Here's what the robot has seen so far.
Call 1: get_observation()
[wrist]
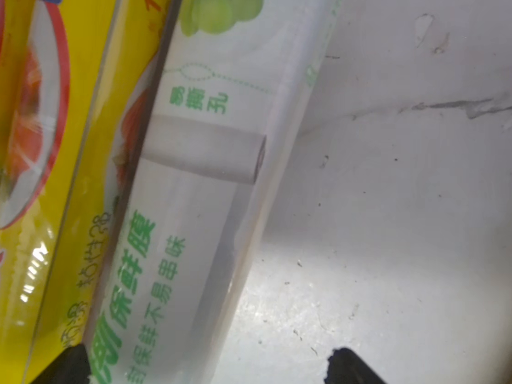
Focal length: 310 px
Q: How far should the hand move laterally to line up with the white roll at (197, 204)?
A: Left 0.005 m
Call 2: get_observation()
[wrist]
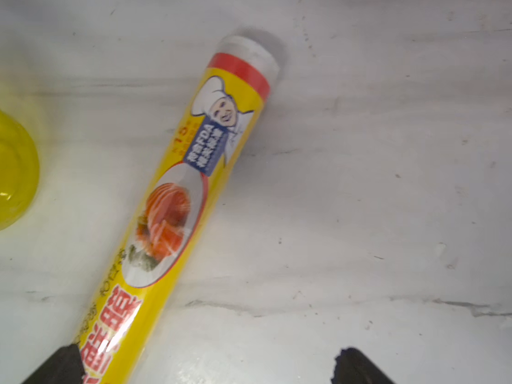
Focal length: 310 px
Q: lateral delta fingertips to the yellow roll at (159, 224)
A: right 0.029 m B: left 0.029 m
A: B
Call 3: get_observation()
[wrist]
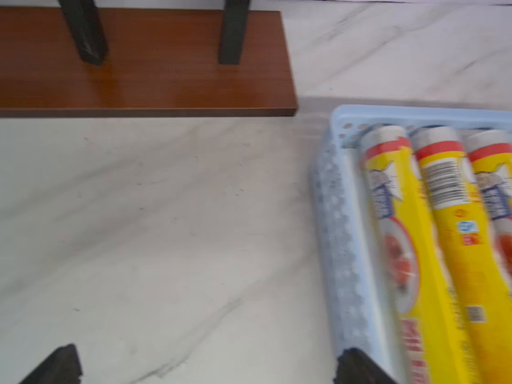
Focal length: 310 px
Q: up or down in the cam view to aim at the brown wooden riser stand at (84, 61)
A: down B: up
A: B
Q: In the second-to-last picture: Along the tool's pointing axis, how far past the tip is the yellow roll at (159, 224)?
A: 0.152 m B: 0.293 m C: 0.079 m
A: C
